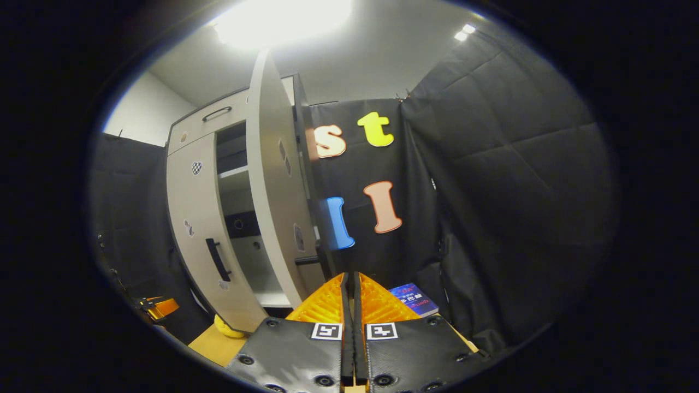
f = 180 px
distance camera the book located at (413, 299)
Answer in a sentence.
Looking through the camera, the book located at (413, 299) is about 57.7 centimetres away.

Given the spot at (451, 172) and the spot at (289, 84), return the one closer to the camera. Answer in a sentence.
Of the spot at (451, 172) and the spot at (289, 84), the camera is closer to the spot at (289, 84).

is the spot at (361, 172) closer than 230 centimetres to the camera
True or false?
True

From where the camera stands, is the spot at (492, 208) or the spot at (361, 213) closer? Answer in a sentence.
Looking at the spot at (492, 208) and the spot at (361, 213), the camera sits closer to the spot at (492, 208).

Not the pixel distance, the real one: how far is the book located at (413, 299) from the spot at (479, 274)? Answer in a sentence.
As the crow flies, the book located at (413, 299) to the spot at (479, 274) is 38.1 centimetres.

